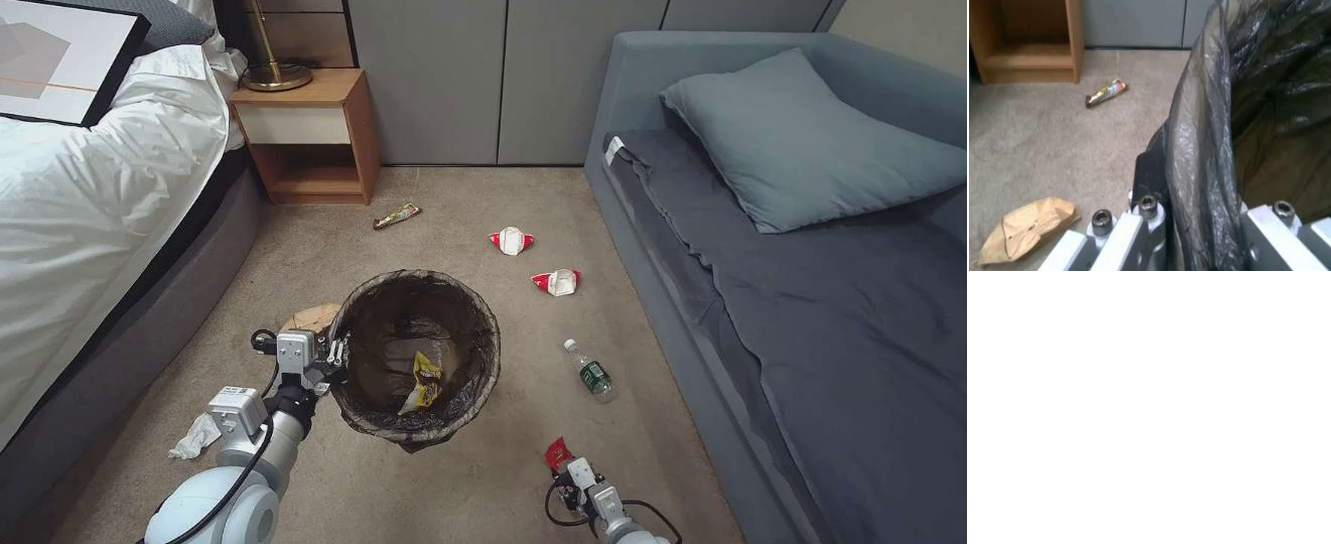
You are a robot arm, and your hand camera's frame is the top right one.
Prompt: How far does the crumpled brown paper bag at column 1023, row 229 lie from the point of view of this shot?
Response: Approximately 509 mm.

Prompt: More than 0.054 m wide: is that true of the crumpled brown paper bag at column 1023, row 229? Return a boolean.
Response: true

